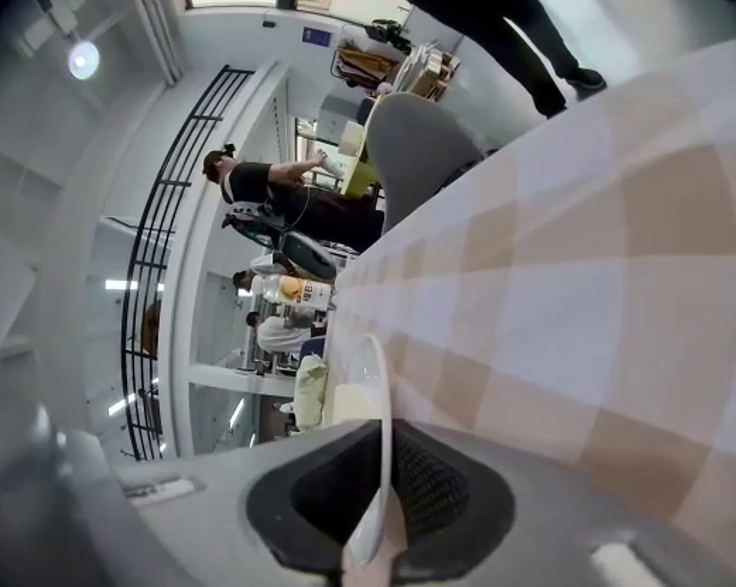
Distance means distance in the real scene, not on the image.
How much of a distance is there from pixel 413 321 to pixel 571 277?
0.10 meters

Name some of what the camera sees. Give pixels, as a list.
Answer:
- plate [380, 387]

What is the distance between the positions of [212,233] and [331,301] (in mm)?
3030

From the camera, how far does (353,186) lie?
4.517ft

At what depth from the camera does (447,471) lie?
56mm

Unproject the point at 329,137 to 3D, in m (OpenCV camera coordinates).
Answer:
(-0.856, -3.329, 4.062)

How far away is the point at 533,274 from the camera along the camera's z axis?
0.06 meters

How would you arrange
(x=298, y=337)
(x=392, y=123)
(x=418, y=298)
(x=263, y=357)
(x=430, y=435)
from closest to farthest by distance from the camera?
(x=430, y=435), (x=418, y=298), (x=392, y=123), (x=298, y=337), (x=263, y=357)

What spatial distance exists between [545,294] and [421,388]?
0.09 m

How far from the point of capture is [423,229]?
0.517 feet

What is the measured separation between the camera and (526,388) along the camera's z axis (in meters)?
0.06

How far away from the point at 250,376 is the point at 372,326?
119.73 inches

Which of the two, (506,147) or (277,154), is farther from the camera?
(277,154)

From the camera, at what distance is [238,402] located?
365.1 centimetres

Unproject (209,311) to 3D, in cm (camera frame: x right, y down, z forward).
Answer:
(-243.3, 23.0, 291.4)

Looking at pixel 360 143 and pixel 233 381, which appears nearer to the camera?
pixel 360 143

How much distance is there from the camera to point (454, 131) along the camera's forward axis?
1.107 feet

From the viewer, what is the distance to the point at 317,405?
439 mm
